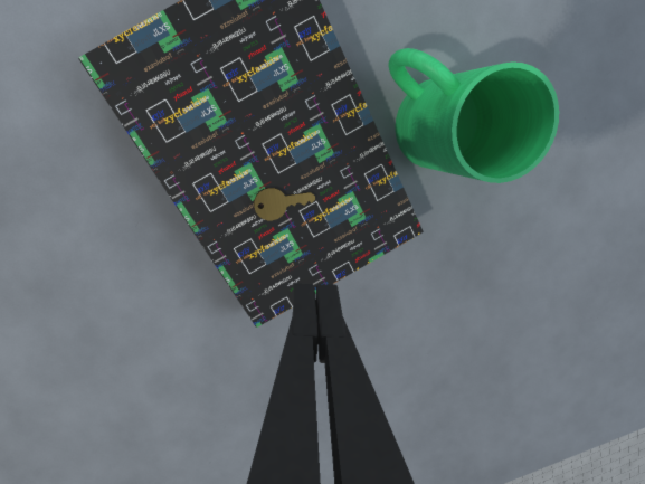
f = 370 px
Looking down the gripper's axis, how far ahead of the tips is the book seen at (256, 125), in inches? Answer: 4.7
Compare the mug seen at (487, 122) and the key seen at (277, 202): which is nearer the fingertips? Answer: key
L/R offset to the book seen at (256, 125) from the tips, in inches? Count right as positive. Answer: -1.3
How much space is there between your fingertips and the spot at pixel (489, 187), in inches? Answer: 9.2
